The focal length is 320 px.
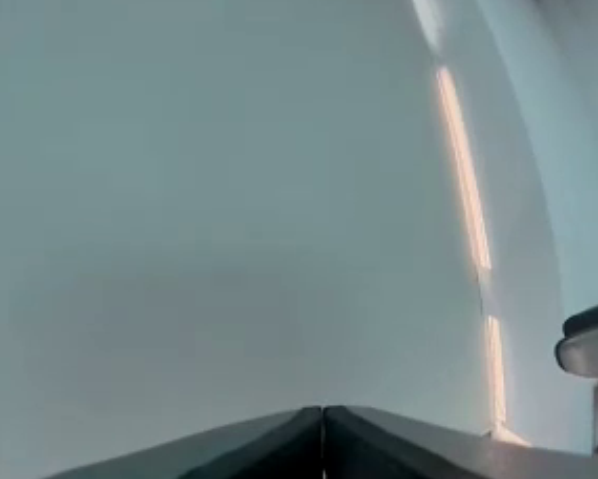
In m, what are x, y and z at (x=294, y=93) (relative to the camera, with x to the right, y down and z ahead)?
(-0.011, -0.322, 0.663)

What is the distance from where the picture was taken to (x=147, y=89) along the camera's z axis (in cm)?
52.5

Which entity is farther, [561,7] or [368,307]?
[561,7]

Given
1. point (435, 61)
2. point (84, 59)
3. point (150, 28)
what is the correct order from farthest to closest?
point (435, 61)
point (150, 28)
point (84, 59)

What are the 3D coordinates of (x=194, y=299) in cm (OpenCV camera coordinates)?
(-17.0, 9.6, 49.4)

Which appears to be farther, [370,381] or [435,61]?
[435,61]

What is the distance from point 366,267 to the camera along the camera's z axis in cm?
65.4

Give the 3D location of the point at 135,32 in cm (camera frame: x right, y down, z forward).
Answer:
(-32.7, -41.2, 53.1)

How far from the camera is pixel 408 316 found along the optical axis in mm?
679

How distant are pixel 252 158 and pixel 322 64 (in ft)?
1.098

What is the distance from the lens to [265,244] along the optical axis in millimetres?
566

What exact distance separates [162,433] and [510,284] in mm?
880

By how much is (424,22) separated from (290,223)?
1.001m

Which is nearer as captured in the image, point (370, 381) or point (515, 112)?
point (370, 381)

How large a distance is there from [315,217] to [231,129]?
0.773 feet

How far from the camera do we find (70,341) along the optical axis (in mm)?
400

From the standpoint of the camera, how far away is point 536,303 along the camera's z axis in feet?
2.254

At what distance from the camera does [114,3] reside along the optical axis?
52.1cm

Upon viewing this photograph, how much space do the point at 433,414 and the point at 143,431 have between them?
0.620m

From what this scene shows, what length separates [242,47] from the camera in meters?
0.629

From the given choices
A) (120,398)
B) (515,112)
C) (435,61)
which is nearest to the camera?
(120,398)

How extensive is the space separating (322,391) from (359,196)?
413 mm

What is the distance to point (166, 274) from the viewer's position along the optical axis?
48.4 cm
